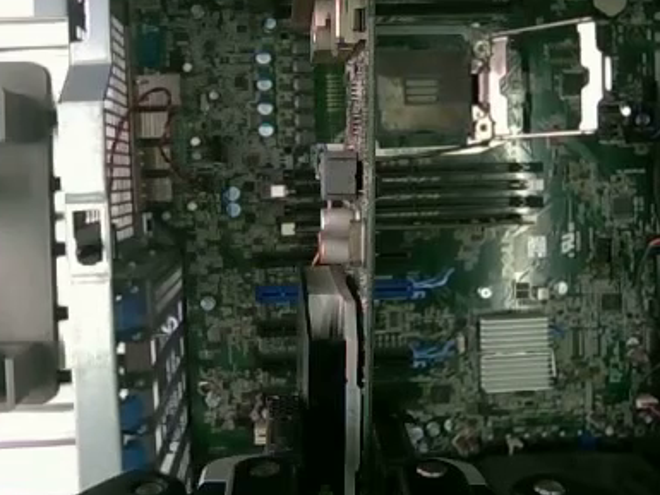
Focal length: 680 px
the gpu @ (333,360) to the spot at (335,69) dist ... 10.9 inches
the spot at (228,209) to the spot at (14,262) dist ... 5.4 inches
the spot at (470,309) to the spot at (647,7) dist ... 8.3 inches
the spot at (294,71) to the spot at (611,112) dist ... 7.4 inches
